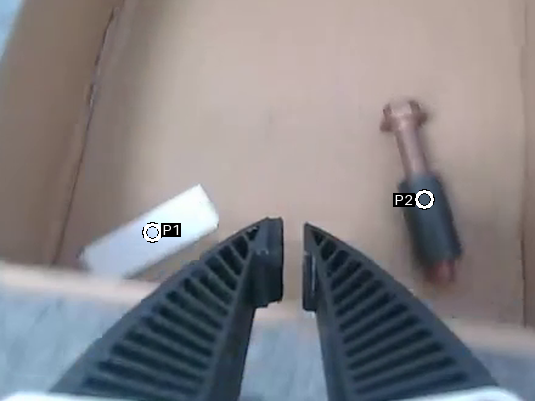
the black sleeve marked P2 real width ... 18 mm
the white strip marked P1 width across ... 19 mm
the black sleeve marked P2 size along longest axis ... 36 mm
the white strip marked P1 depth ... 212 mm
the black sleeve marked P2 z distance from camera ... 214 mm
